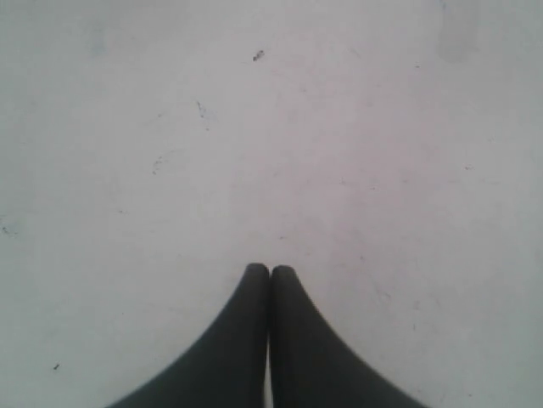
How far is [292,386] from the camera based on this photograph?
0.213ft

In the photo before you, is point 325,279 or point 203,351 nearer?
point 203,351

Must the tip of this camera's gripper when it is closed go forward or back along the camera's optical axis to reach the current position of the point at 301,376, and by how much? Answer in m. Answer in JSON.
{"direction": "back", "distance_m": 0.053}

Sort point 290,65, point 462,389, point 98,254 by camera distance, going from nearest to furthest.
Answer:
point 98,254 → point 290,65 → point 462,389

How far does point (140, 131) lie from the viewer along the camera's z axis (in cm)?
21.4

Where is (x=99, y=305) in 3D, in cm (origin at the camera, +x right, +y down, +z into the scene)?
(-8.4, 5.9, 20.7)

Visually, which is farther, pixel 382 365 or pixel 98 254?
pixel 382 365

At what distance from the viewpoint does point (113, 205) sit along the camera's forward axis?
21.0 cm

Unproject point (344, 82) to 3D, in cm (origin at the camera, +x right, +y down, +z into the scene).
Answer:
(4.3, -6.0, 24.2)

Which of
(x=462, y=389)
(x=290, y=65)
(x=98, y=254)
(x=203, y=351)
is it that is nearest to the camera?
(x=203, y=351)

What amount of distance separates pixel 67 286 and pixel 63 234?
0.025m

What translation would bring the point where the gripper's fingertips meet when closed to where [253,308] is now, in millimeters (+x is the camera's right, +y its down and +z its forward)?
(-3, -5, -29)

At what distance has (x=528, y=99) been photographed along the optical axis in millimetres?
274

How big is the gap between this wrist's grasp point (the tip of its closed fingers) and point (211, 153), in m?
0.117

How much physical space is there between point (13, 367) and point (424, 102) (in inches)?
10.21

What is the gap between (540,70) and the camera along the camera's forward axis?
27.7cm

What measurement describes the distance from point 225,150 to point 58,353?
127mm

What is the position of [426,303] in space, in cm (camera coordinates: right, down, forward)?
(9.4, 7.0, 25.2)

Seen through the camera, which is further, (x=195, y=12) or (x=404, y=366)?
(x=404, y=366)

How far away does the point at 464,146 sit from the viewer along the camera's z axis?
0.856 feet

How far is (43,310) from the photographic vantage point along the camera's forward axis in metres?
0.201

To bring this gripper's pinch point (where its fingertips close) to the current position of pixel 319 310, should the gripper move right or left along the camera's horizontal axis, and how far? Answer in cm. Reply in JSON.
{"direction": "right", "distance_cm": 2.8}

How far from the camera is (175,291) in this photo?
0.709 ft

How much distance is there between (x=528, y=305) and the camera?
0.271m

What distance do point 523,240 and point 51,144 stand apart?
28.2 cm

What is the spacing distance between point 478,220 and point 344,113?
0.358 ft

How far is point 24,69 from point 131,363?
152mm
